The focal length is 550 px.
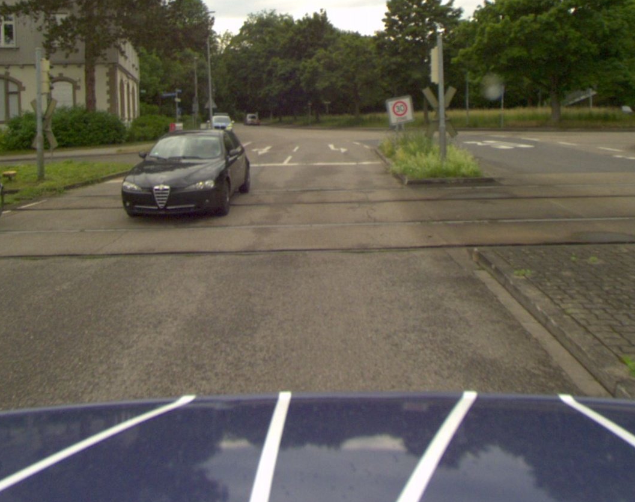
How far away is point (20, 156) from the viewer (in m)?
24.0

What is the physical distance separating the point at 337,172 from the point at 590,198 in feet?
17.3

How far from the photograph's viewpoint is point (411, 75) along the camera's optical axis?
138 feet

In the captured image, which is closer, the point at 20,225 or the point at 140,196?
the point at 140,196

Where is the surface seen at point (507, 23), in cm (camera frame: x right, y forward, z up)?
(1221, 3335, 1444)

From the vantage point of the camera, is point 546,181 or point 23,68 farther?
point 23,68

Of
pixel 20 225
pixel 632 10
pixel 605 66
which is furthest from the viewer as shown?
pixel 605 66

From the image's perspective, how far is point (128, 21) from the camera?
23.1 meters

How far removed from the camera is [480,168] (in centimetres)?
1230

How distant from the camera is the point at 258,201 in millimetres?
11453

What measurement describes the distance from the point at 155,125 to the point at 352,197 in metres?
26.9

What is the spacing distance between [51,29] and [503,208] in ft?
96.9

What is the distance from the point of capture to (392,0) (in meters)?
41.9

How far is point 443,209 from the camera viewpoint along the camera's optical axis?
824cm

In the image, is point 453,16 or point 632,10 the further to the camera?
point 453,16

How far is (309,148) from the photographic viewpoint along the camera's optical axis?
20491 millimetres

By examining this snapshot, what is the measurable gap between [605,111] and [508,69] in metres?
7.44

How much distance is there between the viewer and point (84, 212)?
10374mm

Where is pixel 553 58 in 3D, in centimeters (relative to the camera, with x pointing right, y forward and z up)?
(1587, 3570, 1288)

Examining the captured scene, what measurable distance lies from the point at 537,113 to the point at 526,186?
34331mm

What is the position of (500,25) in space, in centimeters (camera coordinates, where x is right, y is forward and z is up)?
(1173, 3338, 1429)

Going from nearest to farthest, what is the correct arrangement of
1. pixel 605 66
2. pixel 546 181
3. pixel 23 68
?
pixel 546 181 → pixel 23 68 → pixel 605 66

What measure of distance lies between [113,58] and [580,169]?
26.4 meters
